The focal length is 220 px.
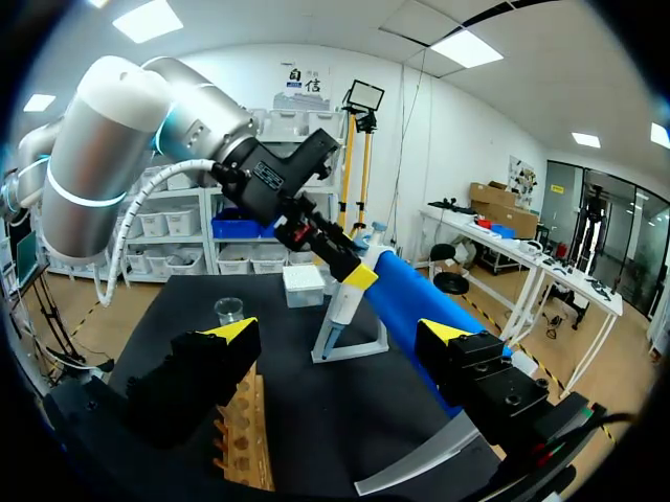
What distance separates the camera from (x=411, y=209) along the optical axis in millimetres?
2723

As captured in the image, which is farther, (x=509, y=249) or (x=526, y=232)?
(x=526, y=232)

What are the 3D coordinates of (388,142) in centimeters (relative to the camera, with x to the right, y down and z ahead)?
(57.3, -117.9, 233.8)

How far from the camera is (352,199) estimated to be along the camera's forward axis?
240.2cm

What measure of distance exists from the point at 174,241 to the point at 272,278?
5.043 feet

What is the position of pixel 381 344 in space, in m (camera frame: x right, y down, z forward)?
(0.090, 0.216, 0.434)

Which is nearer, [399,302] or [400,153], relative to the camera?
[399,302]

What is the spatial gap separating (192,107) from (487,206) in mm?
3405

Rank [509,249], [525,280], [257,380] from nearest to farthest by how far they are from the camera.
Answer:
[257,380] < [509,249] < [525,280]

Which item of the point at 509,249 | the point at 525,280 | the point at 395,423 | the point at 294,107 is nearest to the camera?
the point at 395,423

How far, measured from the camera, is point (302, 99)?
6.377 ft

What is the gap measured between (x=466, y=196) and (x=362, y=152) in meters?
1.80

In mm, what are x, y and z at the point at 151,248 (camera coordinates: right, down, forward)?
(-2048, 47, 1755)

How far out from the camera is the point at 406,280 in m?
0.21

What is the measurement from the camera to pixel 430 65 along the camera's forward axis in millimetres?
1893

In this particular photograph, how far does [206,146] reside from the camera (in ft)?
0.53

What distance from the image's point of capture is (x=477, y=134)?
261.8 centimetres

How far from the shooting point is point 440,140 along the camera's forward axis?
8.228 ft

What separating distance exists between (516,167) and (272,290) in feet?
14.93

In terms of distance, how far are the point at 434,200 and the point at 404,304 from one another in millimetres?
2919

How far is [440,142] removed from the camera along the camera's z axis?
2.52 metres

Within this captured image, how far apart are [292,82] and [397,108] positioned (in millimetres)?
1246

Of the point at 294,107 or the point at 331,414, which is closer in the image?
the point at 331,414
